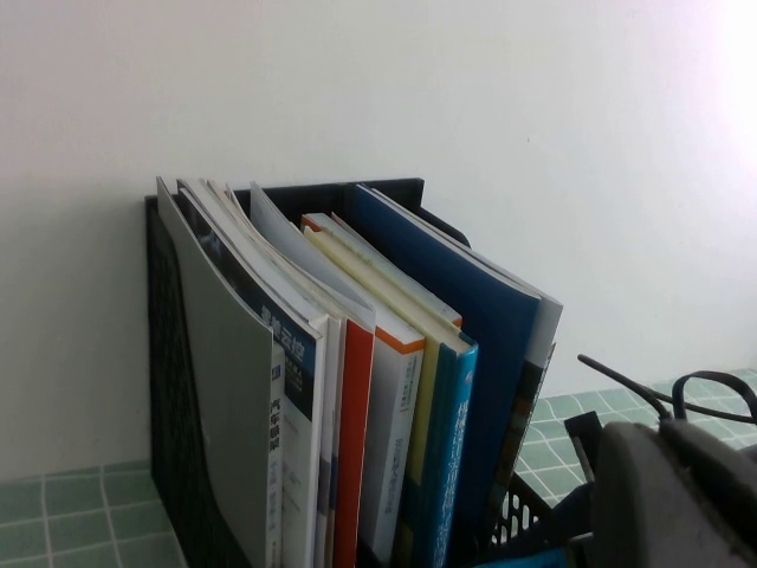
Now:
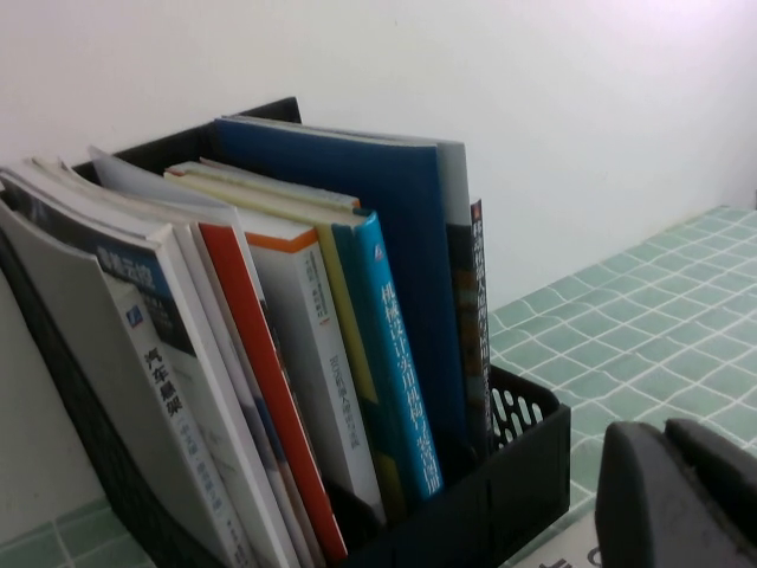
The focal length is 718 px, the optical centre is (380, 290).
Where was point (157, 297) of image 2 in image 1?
[300, 368]
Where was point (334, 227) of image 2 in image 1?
[442, 346]
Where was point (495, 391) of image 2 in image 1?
[507, 493]
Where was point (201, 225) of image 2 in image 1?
[349, 321]
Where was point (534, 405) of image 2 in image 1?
[535, 517]
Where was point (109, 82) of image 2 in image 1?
[282, 130]
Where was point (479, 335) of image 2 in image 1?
[516, 452]
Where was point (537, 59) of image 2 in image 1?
[635, 203]
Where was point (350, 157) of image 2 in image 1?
[464, 277]
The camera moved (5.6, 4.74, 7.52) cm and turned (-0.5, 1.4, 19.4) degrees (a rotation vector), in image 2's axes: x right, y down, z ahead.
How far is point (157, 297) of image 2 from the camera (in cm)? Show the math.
Same point in image 1: (300, 368)
Lens distortion: small
Without the rotation = (300, 368) rotated by (0.5, -1.4, -19.4) degrees = (312, 387)
Disparity in x = 312 - 157 = 155 px
Pixels from centre = 312 - 380 = -68 px
Depth = (focal length * move right - pixels from centre * move ahead) / disparity = (718 * 5.6 - (-68) * 7.52) / 155 = (4020.8 - (-511.36)) / 155 = 4532.16 / 155 = 29.2 cm
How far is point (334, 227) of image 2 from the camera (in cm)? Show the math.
Same point in image 1: (442, 346)
Lens distortion: small
Without the rotation = (442, 346) rotated by (0.5, -1.4, -19.4) degrees = (439, 319)
Disparity in x = 439 - 334 = 105 px
Pixels from centre = 439 - 380 = 59 px
Depth = (focal length * move right - pixels from centre * move ahead) / disparity = (718 * 5.6 - 59 * 7.52) / 105 = (4020.8 - 443.68) / 105 = 3577.12 / 105 = 34.1 cm
